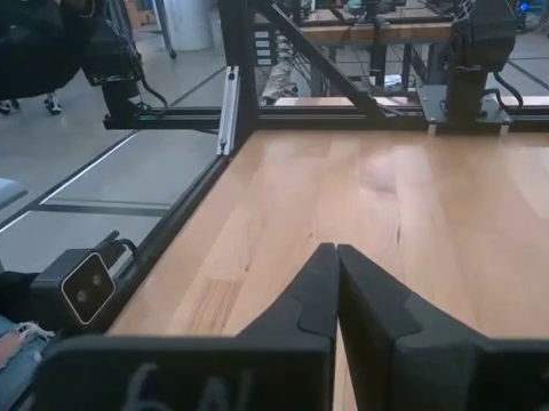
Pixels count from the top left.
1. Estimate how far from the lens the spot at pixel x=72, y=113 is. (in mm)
Approximately 3881 millimetres
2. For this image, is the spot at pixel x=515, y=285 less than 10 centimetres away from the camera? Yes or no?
No
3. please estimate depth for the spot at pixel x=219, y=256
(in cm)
Approximately 36.8 centimetres
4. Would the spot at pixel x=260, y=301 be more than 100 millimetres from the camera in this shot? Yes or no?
Yes
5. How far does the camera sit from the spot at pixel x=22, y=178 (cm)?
Approximately 260.2 centimetres
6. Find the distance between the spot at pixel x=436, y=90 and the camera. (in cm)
Approximately 68.2 centimetres
